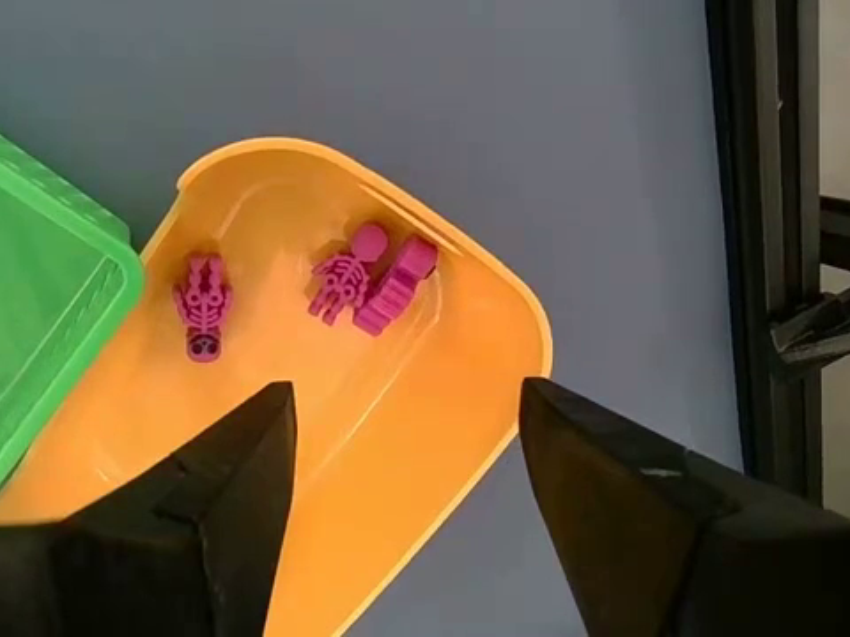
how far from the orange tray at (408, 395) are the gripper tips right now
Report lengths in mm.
approximately 88 millimeters

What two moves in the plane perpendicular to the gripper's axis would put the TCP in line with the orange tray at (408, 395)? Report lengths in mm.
right 9 millimeters, down 38 millimeters

